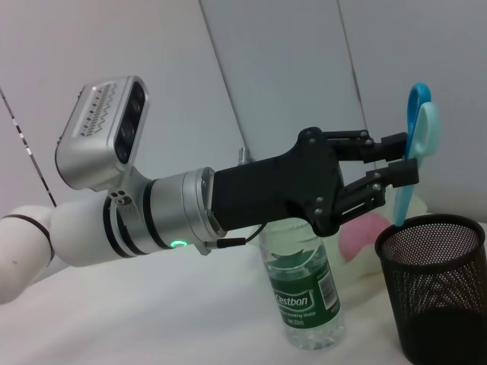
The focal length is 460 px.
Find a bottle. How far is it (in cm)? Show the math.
Pixel: (293, 252)
Opposite edges: (274, 291), (332, 276)
Apparent span = √((332 − 274)² + (291 − 276)²) = 60 px
True span ≈ 5.6 cm
Depth = focal length × true span / apparent span = 460 × 5.6 / 60 = 42.9 cm
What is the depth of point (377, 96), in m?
0.63
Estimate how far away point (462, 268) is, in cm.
33.6
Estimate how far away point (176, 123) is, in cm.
93.5
